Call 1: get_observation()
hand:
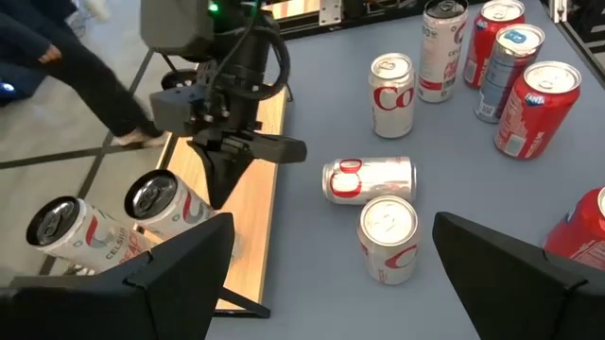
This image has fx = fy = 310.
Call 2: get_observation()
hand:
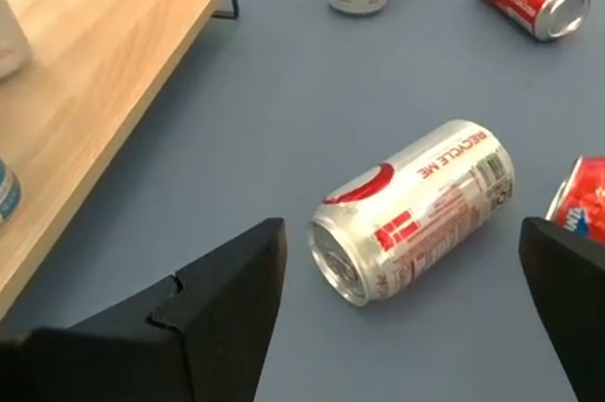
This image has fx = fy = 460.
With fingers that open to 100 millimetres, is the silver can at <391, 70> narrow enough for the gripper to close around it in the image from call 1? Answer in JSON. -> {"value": true}
